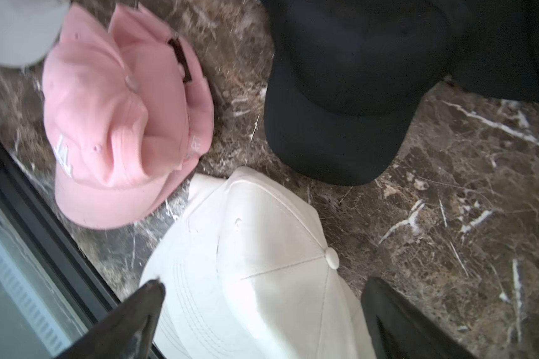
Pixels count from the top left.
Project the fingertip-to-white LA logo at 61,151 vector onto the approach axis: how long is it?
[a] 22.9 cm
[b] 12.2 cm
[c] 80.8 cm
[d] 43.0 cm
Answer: [b] 12.2 cm
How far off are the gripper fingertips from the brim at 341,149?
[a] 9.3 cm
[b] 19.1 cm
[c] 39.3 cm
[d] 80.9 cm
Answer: [b] 19.1 cm
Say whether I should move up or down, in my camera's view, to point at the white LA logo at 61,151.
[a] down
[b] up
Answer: [b] up
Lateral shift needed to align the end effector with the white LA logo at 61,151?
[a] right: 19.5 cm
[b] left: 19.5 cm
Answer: [b] left: 19.5 cm
